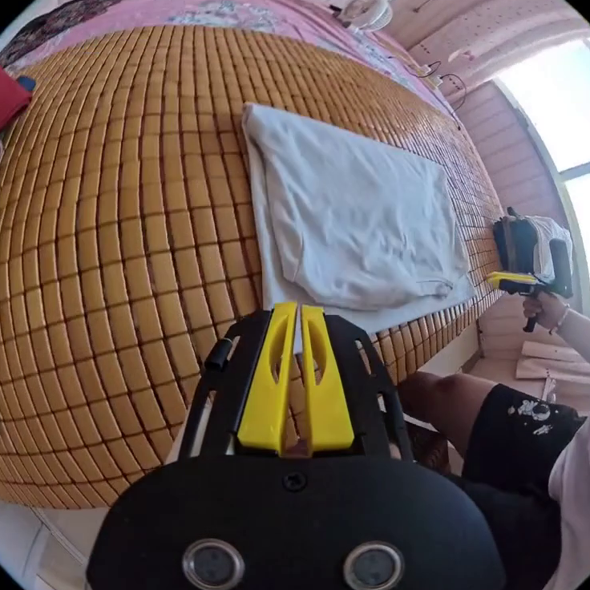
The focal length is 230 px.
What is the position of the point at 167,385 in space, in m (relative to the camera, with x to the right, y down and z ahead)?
(-0.116, 0.081, 0.176)

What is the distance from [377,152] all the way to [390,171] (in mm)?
45

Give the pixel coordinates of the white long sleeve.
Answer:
[353, 220]

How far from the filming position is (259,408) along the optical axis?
0.222 feet

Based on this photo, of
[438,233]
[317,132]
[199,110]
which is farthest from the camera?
[438,233]

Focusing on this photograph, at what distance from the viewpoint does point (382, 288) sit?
0.998 ft

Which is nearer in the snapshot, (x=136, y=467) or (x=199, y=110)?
(x=136, y=467)

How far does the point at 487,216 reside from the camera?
618mm

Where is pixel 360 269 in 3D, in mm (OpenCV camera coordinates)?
(87, -34, 292)

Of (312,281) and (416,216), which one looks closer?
(312,281)

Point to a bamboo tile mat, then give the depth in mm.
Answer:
[116,216], 176 mm

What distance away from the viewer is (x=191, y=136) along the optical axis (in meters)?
0.221

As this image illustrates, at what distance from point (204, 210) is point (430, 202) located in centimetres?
43.8

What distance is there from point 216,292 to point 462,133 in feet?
4.245

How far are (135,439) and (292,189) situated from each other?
1.059 ft

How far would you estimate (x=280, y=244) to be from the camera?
24.6 centimetres

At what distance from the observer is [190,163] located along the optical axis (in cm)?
21.7

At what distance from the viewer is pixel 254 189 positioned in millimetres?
240

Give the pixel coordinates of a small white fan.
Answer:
[369,10]

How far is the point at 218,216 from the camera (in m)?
0.223
